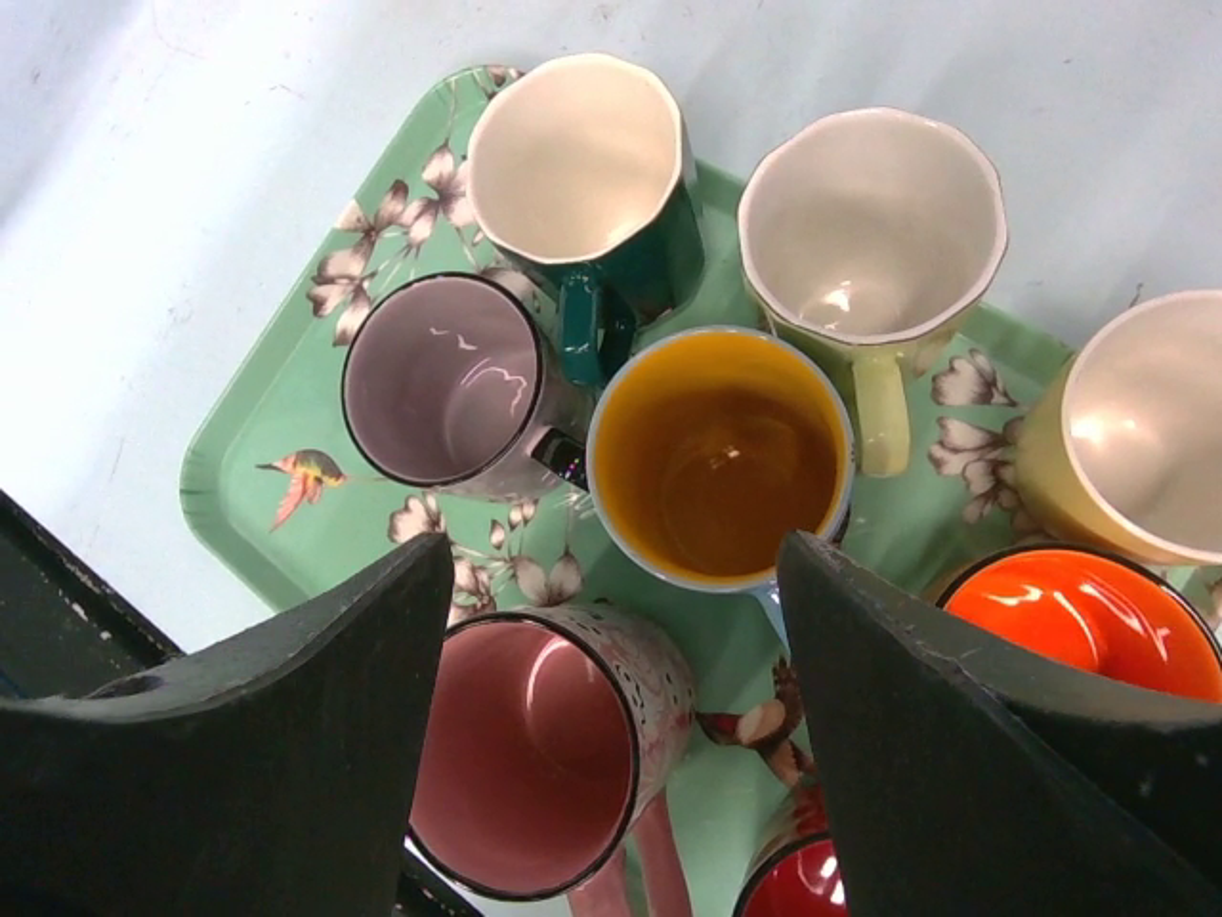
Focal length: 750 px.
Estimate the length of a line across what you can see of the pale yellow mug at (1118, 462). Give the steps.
True span ≈ 7.1 cm
Edges: (1118, 316), (1118, 551)
Span in the image = 551 - 316 = 235 px
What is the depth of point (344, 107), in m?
0.45
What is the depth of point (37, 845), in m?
0.05
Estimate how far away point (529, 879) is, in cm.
23.0
